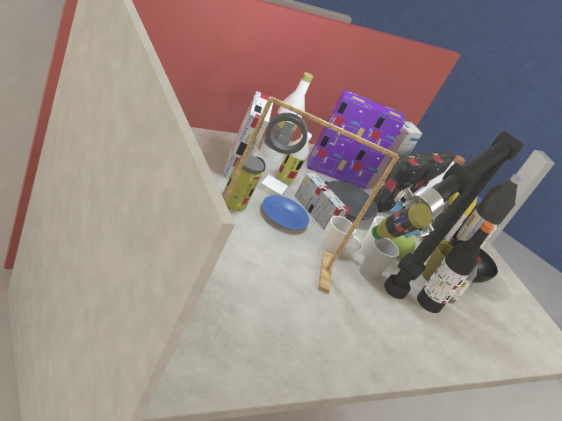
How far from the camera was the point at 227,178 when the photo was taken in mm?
1918

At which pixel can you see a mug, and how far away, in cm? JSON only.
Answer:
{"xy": [336, 235], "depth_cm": 180.9}

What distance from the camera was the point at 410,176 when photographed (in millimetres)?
2074

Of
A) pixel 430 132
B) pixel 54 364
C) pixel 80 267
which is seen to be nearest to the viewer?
pixel 80 267

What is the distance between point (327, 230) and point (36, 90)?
210.3cm

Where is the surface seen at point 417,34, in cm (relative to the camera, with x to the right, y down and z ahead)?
(85.5, -110.2, 410.1)

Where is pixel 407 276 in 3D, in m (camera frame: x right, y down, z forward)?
(0.339, 0.179, 1.765)

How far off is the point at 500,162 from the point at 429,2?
2670 mm

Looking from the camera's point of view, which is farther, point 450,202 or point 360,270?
point 450,202

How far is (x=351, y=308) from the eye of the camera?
168.7 cm

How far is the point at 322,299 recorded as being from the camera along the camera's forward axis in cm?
166.7

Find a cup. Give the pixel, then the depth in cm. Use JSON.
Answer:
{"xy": [378, 258], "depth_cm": 175.9}

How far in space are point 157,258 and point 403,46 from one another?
1533 mm

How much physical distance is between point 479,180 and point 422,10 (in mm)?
2686

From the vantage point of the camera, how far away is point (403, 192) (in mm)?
1376

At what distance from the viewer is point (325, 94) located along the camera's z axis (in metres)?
2.341

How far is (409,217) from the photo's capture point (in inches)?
50.84

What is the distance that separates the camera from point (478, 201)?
2.134 m

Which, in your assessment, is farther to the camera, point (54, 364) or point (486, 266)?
point (486, 266)
